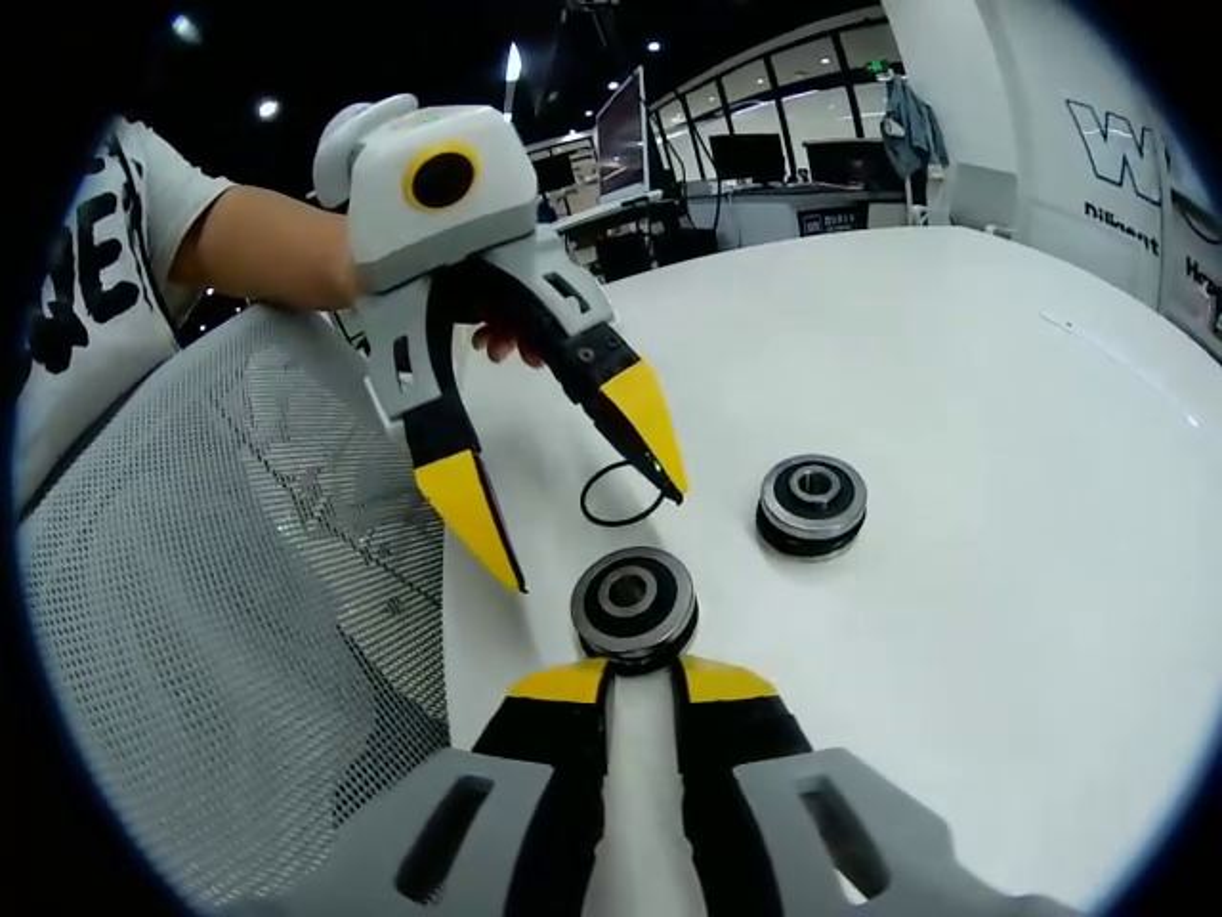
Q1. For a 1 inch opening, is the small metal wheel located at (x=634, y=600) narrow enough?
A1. No

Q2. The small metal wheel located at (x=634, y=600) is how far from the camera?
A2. Somewhere near 4.9 inches.

